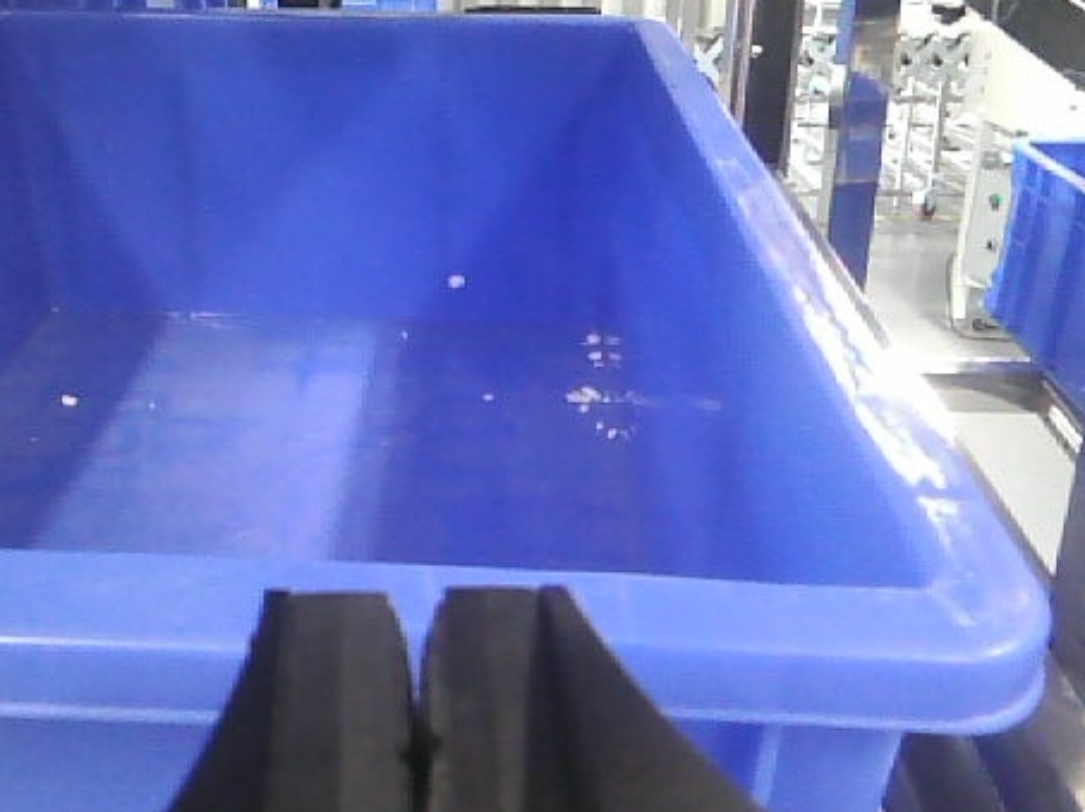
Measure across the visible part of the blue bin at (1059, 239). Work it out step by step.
True span ≈ 19.7 cm
Edge pixels: (1036, 360), (1079, 142)
Span in the image = √((1079 − 1036)² + (360 − 142)²) = 222 px
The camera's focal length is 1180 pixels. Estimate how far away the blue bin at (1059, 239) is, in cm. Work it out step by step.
Depth = focal length × true span ÷ span in the image = 1180 × 19.7 ÷ 222 = 104.7 cm
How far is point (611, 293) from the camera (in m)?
0.627
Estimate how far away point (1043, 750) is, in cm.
35.5
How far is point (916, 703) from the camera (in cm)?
17.9
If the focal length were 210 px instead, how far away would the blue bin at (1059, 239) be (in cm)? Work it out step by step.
Depth = focal length × true span ÷ span in the image = 210 × 19.7 ÷ 222 = 18.6 cm
